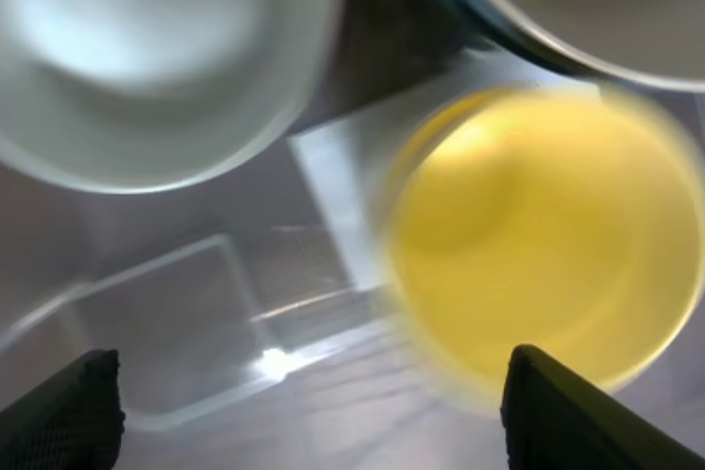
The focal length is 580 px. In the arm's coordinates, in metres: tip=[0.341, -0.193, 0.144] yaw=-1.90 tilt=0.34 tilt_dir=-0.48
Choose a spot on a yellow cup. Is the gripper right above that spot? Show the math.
Yellow cup: at (551, 207)
Going straight down, the gripper lands at: (278, 212)
Offset right in the image ≈ 0.084 m
Offset up in the image ≈ 0.014 m
Image right, in the arm's axes = (cos(yaw), sin(yaw)) = (cos(-1.90), sin(-1.90)) = (-0.323, -0.946)
Image up, in the arm's axes = (-sin(yaw), cos(yaw)) = (0.946, -0.323)
Move = offset right × image right + offset up × image up = 0.084 × (-0.323, -0.946) + 0.014 × (0.946, -0.323) = (-0.014, -0.084) m
Target = tip + move = (0.341, -0.193) + (-0.014, -0.084) = (0.327, -0.277) m
Distance to move = √((-0.014)² + (-0.084)²) = 0.085 m
Lined up (within 0.02 m)? 0.085 ≥ 0.02, so no
